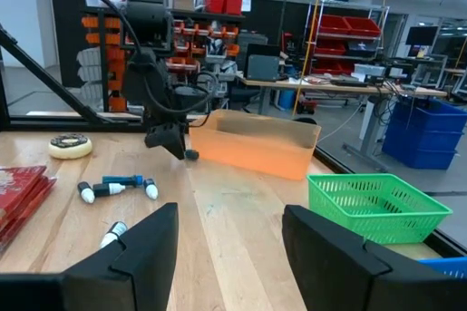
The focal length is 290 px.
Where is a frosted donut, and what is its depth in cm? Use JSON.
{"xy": [69, 145], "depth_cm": 57.8}
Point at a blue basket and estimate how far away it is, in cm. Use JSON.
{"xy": [436, 116], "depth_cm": 266.5}
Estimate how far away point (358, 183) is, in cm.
45.9
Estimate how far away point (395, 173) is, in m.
2.74
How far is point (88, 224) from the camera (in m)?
0.39
